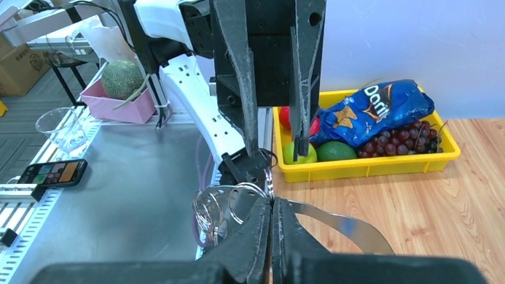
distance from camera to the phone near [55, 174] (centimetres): 71.2
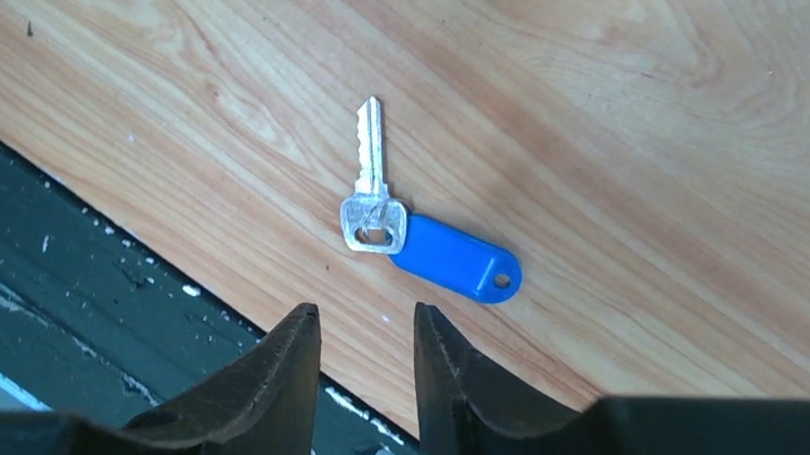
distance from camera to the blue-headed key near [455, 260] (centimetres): 18.2
